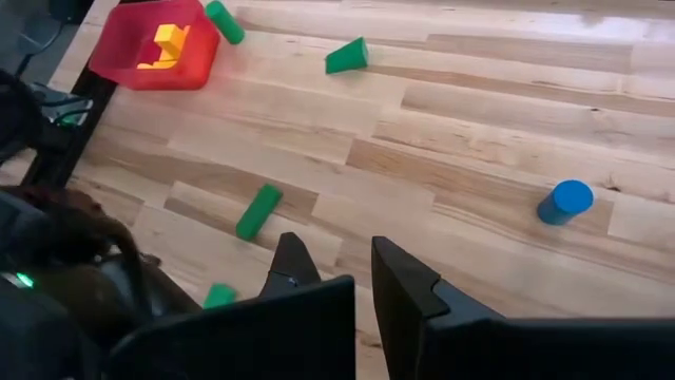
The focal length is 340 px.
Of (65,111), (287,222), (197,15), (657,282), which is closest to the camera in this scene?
(657,282)

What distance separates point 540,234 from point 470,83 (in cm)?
19.5

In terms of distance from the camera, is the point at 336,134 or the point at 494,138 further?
the point at 336,134

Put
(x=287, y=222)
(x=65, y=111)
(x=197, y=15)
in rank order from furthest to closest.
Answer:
(x=65, y=111) > (x=197, y=15) > (x=287, y=222)

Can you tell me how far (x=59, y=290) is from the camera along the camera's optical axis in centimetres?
15.0

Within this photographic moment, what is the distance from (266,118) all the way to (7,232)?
1.097ft

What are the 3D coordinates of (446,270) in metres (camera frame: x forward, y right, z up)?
(0.368, 0.110, -0.087)

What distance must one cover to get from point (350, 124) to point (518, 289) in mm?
273

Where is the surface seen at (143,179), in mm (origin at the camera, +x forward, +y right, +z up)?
(530, -311, 16)

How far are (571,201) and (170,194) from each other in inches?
19.76

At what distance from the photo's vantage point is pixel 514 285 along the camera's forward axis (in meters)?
0.35

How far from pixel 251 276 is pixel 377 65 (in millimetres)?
322

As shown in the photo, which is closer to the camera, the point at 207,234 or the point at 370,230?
the point at 370,230

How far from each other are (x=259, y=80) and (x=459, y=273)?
1.273ft

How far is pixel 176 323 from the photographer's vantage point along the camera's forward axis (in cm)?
4.3

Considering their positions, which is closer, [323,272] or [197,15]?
[323,272]

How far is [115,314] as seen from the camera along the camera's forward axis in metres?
0.18

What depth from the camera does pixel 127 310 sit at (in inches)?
7.40

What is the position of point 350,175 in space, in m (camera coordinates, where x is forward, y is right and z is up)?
(0.431, 0.008, 0.018)

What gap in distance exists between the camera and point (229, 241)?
0.46m

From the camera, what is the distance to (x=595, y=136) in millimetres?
363

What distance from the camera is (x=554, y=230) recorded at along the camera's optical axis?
350mm

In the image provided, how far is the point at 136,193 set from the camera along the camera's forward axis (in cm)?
52.7
